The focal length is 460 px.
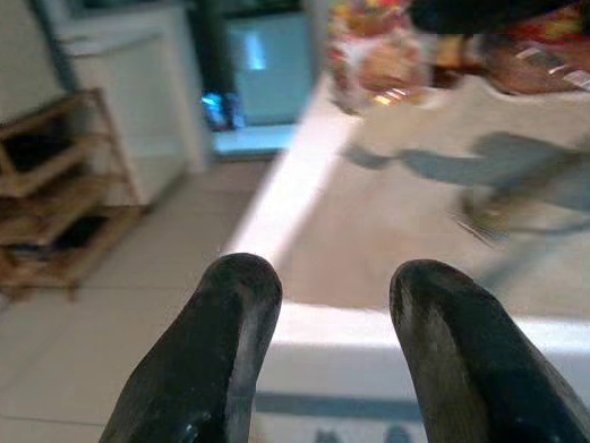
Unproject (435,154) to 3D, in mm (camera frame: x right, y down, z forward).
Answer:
(108, -51, 353)

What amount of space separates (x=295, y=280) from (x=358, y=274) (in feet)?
0.110

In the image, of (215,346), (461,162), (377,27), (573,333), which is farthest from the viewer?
(377,27)

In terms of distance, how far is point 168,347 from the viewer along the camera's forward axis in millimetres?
66

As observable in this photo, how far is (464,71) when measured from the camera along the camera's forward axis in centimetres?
51.7

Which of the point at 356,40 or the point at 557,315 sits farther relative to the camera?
the point at 356,40

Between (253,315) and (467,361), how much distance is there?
37mm

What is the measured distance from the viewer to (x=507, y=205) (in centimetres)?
27.7

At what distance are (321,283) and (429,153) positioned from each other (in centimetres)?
17.2

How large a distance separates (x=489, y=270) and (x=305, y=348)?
10.0cm

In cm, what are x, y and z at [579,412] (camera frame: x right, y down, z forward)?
(3.8, 2.6, 6.0)

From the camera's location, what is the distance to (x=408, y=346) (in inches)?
3.75

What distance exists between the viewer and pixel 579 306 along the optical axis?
199 mm

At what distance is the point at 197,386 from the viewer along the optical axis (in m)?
0.060

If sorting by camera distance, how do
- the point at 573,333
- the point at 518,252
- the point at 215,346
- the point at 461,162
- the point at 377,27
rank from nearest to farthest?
the point at 215,346 → the point at 573,333 → the point at 518,252 → the point at 461,162 → the point at 377,27

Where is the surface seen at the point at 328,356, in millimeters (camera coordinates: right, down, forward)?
(16, 62, 208)

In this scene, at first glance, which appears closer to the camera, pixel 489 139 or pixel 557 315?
pixel 557 315

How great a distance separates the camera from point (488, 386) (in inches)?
2.43

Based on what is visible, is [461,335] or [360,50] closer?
[461,335]

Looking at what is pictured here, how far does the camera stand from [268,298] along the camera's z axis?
0.098m

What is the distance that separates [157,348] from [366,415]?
8.05 inches

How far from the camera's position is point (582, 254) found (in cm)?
22.8

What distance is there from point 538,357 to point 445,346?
0.044 feet
